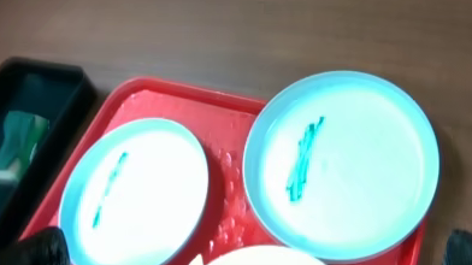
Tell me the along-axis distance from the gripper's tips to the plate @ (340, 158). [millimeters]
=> Along the tool axis, the plate @ (340, 158) sits beyond the tool tip by 262 mm.
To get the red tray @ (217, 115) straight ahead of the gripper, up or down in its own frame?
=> To aim directly at the red tray @ (217, 115), the end effector must shift, in its own frame, down.
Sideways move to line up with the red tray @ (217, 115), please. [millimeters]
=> Centering the tool tip on the red tray @ (217, 115) calls for a sideways translation of 49 mm left.
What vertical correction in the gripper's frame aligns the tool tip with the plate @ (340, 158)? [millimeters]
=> For the arm to point straight at the plate @ (340, 158), its up/down shift in the gripper's own frame is 141 mm down.
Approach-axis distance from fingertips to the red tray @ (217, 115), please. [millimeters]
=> Moving straight along its axis, the tool tip reaches the level of the red tray @ (217, 115) after 356 mm.
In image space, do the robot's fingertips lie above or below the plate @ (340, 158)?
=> In the camera image, the robot's fingertips are below the plate @ (340, 158).
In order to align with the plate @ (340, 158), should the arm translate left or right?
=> Relative to the gripper, the plate @ (340, 158) is on the right.
